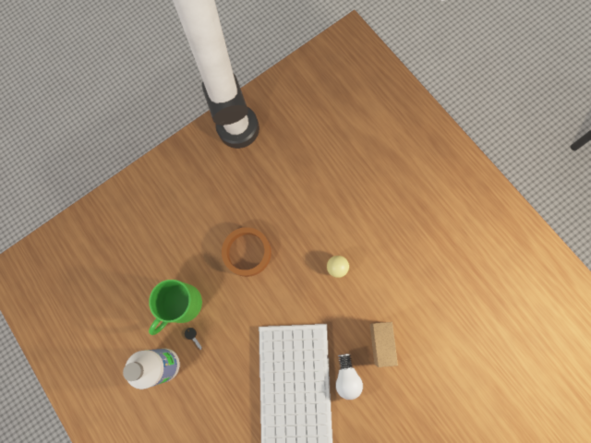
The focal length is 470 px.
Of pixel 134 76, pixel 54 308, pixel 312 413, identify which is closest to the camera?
pixel 312 413

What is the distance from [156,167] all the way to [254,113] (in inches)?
9.52

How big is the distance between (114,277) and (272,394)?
401mm

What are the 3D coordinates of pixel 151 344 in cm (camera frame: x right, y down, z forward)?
(-28.4, 24.4, 93.7)

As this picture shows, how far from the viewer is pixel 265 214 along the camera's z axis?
97.9cm

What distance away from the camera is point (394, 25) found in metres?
1.848

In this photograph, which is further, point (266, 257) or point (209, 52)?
point (266, 257)

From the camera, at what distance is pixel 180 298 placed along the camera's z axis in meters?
0.949

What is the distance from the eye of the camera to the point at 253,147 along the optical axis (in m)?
1.015

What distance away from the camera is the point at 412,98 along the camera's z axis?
3.324 ft

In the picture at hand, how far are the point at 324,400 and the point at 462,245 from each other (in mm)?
400

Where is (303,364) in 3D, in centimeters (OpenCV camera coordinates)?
(1.5, 26.9, 89.4)

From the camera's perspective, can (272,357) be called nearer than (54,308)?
Yes

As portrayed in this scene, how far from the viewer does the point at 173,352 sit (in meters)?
0.925

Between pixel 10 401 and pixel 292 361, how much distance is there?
127.4 cm

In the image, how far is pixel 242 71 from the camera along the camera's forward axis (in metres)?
1.852

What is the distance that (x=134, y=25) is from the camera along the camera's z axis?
193.5 centimetres

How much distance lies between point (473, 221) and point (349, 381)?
1.307 ft

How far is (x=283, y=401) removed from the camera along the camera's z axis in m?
0.879

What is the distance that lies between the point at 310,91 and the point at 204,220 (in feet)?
1.185

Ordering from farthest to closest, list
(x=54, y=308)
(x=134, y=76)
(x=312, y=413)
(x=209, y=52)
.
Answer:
1. (x=134, y=76)
2. (x=54, y=308)
3. (x=312, y=413)
4. (x=209, y=52)

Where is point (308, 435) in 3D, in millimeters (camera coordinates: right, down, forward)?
(24, 390, 863)
